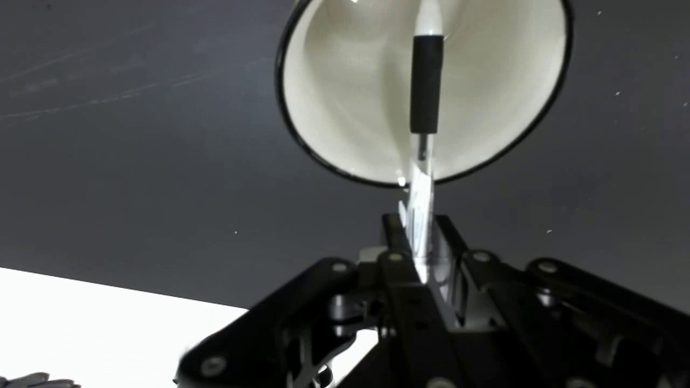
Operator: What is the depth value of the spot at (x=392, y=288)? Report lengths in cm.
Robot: 10.3 centimetres.
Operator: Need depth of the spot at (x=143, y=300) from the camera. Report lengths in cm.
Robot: 41.1 centimetres.
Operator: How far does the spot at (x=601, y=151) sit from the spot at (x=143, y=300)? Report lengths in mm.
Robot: 433 millimetres.
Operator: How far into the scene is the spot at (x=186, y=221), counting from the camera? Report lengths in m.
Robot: 0.320 metres.
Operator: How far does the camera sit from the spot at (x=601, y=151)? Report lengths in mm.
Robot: 272 millimetres.
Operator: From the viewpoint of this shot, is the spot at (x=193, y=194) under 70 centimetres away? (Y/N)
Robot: Y.
